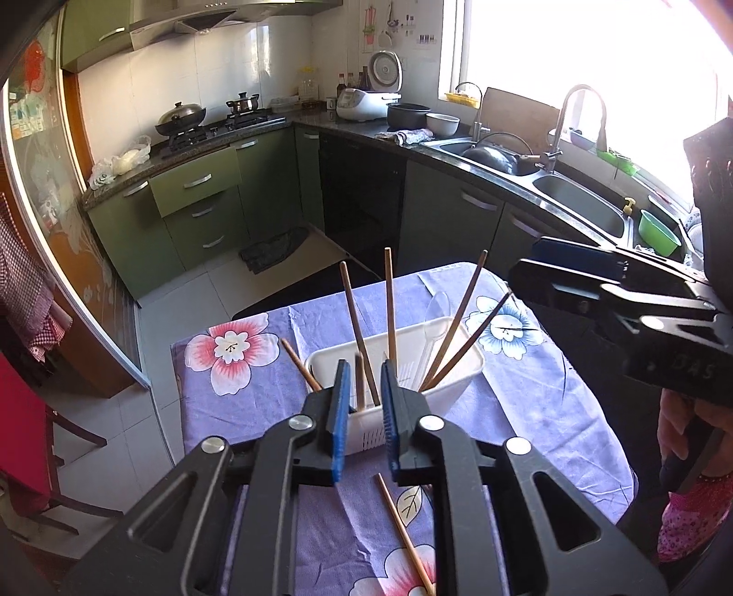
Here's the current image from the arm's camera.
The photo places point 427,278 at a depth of 532 millimeters.
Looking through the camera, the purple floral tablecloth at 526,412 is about 338 millimeters away.
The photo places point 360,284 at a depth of 1489 millimeters.
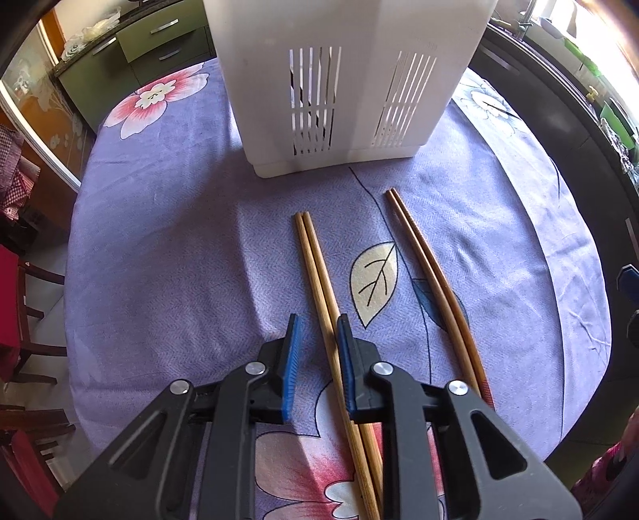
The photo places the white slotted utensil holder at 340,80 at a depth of 97 millimeters.
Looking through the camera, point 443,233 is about 158 millimeters away.
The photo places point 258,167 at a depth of 152 millimeters.
